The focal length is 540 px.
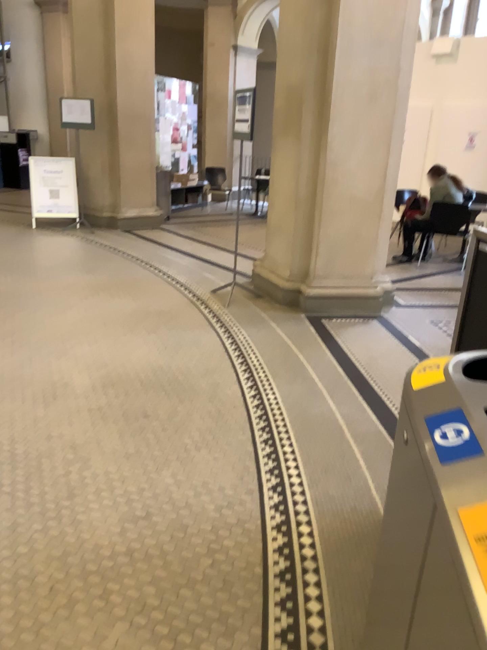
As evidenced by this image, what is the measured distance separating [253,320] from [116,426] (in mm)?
1931

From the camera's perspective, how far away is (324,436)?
2812mm

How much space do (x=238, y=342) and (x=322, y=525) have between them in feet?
6.51

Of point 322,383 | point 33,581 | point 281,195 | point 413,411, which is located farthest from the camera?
point 281,195

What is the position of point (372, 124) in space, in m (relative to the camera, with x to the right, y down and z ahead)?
(1.04, -1.61, 4.35)

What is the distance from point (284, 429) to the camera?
2.86 meters

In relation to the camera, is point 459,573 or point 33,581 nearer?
point 459,573

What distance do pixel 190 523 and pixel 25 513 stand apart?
0.67m

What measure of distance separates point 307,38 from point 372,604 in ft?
14.0

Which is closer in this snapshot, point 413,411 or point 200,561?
point 413,411

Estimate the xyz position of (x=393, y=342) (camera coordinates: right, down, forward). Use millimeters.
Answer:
(1158, 153, 4180)

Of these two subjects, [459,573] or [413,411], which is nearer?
[459,573]

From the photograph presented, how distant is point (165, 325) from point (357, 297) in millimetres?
1746

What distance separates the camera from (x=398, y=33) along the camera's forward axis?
411 centimetres

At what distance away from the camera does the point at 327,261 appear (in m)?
4.70

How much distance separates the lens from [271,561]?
1.97 meters

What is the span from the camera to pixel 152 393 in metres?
3.18

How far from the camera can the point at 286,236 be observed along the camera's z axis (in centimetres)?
491

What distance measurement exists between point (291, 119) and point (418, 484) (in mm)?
4228

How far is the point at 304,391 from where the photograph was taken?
3.30m

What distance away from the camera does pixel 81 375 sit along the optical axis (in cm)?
336

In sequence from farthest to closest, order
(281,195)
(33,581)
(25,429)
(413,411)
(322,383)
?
(281,195) > (322,383) > (25,429) > (33,581) > (413,411)

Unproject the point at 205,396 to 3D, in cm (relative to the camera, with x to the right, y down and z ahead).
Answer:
(-23, 43, 318)
